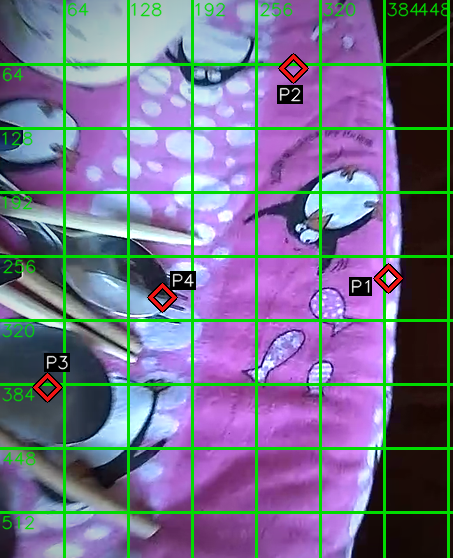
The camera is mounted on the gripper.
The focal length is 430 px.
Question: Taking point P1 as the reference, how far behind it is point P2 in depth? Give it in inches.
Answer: 1.4

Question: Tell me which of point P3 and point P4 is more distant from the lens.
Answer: point P4

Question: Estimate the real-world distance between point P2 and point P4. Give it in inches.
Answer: 5.8

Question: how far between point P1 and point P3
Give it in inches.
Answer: 5.6

